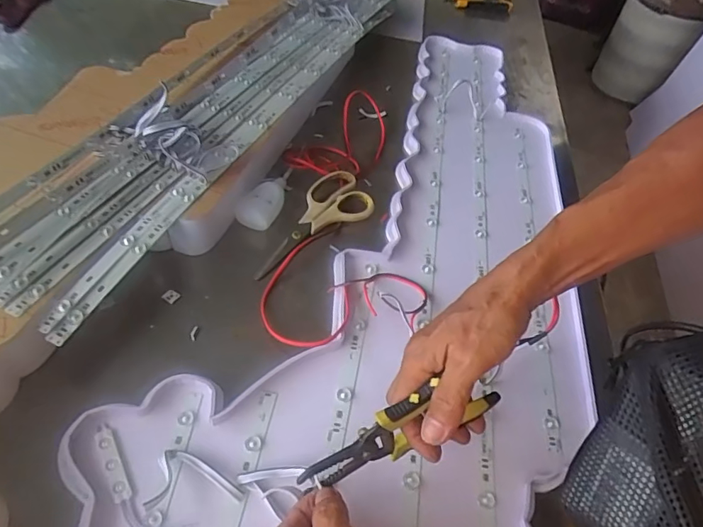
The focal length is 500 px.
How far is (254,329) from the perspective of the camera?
506 millimetres

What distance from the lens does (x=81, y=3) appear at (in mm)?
888

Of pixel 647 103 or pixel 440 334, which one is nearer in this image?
pixel 440 334

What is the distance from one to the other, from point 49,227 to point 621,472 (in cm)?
50.9

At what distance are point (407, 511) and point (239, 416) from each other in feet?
0.509

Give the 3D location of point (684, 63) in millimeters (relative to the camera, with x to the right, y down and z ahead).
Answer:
(1415, -849, 2115)

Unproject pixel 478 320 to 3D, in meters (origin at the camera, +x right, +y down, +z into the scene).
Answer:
(0.085, 0.038, 0.333)

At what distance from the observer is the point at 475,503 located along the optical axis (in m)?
0.395

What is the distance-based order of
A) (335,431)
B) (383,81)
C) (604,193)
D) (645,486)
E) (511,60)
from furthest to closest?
(511,60) > (383,81) > (335,431) > (604,193) > (645,486)

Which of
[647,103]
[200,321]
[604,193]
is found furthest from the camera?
[647,103]

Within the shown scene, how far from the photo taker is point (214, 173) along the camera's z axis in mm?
545

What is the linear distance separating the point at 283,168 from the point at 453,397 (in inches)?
15.93

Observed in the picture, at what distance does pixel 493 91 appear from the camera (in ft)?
2.809

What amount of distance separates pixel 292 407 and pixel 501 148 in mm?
516

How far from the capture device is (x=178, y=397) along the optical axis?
16.66 inches

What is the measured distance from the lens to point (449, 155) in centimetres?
72.1

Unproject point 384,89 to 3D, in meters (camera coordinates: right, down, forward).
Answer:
(0.056, -0.295, 0.845)

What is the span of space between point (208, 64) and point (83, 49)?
34.4cm

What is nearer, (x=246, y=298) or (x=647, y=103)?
(x=246, y=298)

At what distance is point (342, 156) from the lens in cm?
67.5

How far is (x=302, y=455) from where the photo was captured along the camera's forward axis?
1.332 feet

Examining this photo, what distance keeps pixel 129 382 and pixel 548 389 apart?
15.56 inches

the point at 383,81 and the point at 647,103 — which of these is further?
the point at 647,103
